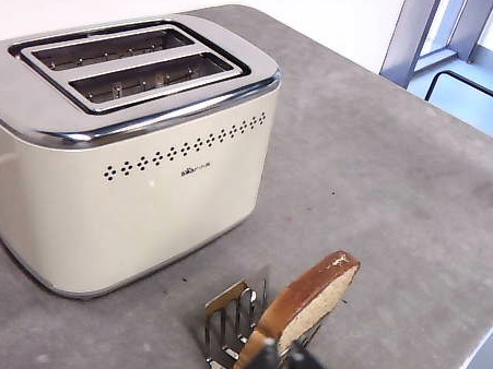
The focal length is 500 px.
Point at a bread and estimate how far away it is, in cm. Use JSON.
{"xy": [308, 301], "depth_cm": 32.9}
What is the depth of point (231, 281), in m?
0.508
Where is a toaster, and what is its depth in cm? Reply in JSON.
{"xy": [124, 180], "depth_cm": 37.3}
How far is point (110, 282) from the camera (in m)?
0.443
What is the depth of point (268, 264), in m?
0.536
